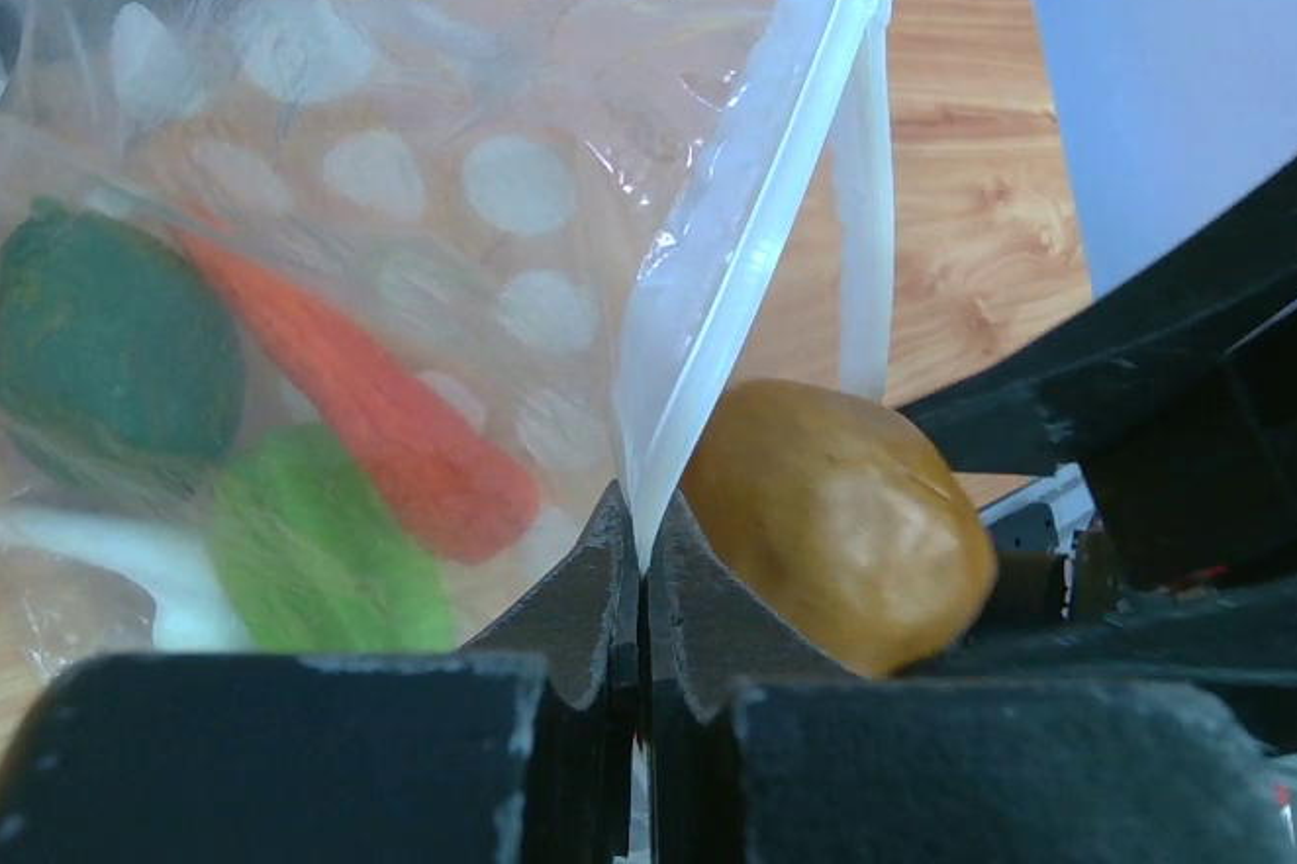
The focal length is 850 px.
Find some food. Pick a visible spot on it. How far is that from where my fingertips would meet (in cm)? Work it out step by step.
Where the fingertips would meet: at (644, 501), depth: about 14.9 cm
Food: at (108, 359), depth: about 24.3 cm
Ahead = object depth - fingertip depth = 24.3 - 14.9 = 9.4 cm
Right of the fingertips: about -15.6 cm
Down from the fingertips: about -3.0 cm
Straight-line distance = sqrt(ahead^2 + right^2 + down^2) = sqrt(9.4^2 + (-15.6)^2 + (-3.0)^2) = 18.5 cm
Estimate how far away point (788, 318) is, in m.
0.465
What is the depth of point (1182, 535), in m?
0.195
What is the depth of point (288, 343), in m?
0.270
